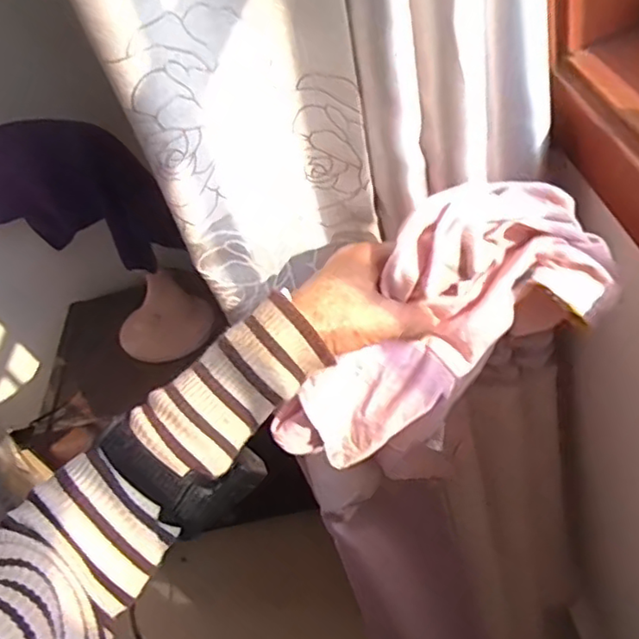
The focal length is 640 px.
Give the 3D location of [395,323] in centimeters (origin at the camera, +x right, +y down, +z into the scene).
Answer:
(4.5, 0.3, 37.9)

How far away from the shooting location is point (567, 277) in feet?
1.242

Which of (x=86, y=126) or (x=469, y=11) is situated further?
(x=86, y=126)

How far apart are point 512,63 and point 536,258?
13.8cm

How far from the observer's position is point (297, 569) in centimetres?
142.0

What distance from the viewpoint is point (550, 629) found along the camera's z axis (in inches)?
52.97

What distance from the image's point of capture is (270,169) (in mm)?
459

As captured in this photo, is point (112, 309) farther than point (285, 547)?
No

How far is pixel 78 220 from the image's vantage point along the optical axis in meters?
1.124

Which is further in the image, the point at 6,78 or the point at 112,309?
the point at 112,309

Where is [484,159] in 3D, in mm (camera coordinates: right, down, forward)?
(118, -115, 462)

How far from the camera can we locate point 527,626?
839 mm

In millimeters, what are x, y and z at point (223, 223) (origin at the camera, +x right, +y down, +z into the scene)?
(-69, -69, 457)

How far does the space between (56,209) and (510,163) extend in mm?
840

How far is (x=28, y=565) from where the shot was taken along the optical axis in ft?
1.010

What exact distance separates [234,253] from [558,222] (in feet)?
0.740

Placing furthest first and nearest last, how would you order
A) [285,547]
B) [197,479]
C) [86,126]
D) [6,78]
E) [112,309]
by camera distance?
[285,547]
[112,309]
[86,126]
[6,78]
[197,479]

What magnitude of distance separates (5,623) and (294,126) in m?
0.340

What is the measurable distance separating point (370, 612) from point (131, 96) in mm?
732

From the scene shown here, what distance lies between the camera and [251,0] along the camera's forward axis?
1.261 feet

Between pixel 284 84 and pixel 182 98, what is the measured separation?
0.075m

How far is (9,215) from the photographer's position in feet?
3.327

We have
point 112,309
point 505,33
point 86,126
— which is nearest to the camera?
point 505,33
